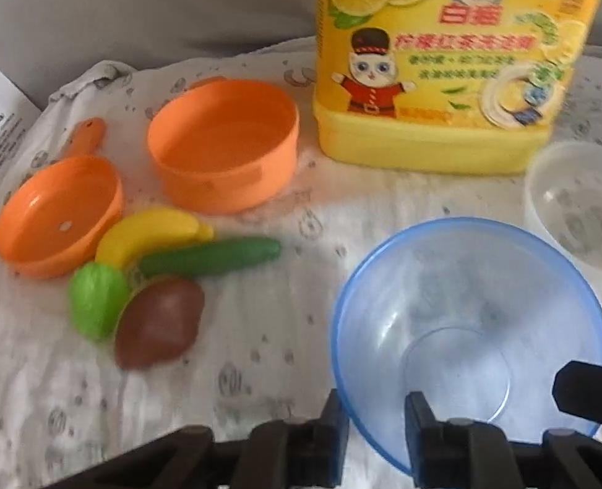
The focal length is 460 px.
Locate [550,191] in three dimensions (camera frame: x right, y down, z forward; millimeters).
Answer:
(157, -37, 261)

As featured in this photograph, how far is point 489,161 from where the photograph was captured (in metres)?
0.26

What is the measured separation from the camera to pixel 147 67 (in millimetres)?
399

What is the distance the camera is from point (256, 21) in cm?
36.5

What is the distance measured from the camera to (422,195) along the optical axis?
0.26 m

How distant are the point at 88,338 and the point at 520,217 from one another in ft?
0.83

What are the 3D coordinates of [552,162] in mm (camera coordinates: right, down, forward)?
(146, -52, 240)

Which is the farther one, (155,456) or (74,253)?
(74,253)

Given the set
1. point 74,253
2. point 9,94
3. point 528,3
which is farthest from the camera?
point 9,94

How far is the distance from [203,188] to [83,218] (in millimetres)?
91

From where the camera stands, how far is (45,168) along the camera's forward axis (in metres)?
0.28

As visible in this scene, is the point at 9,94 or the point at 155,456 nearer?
the point at 155,456

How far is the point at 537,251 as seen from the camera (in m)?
0.16

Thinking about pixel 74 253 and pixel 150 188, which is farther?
pixel 150 188

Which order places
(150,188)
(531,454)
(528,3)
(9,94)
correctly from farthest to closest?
(9,94) > (150,188) > (528,3) > (531,454)

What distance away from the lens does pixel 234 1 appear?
0.35m

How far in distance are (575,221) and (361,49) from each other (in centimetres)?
16.4

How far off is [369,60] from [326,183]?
79 mm

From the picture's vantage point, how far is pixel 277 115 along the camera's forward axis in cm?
28.0

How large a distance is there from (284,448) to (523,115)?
0.748 ft

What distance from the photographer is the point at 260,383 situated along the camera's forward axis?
0.667 feet

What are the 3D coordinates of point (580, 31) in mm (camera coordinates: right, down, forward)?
(139, -117, 190)

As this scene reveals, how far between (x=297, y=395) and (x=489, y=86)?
7.28 inches
